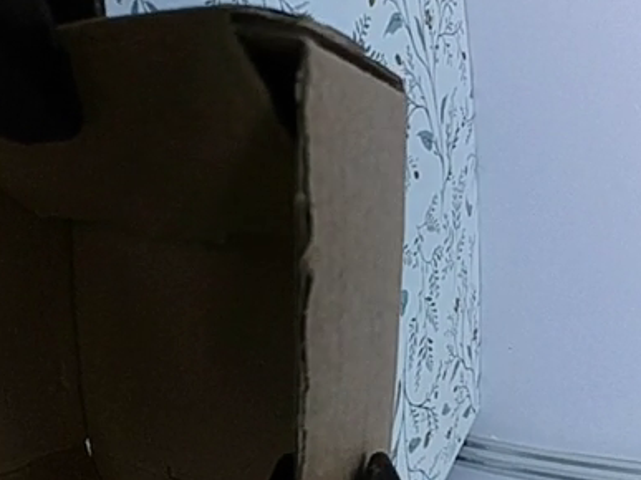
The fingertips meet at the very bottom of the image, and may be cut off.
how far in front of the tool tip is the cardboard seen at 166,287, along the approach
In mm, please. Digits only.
50
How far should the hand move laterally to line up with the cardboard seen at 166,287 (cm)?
4.0 to the left
